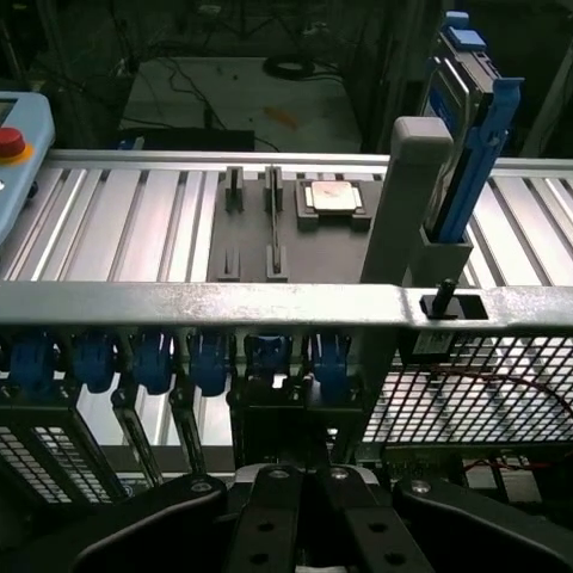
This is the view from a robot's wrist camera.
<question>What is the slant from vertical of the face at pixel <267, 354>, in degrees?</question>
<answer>Roughly 30 degrees.</answer>
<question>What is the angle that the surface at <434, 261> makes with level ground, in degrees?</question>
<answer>Roughly 86 degrees.</answer>
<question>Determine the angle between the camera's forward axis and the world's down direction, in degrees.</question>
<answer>Roughly 43 degrees.</answer>
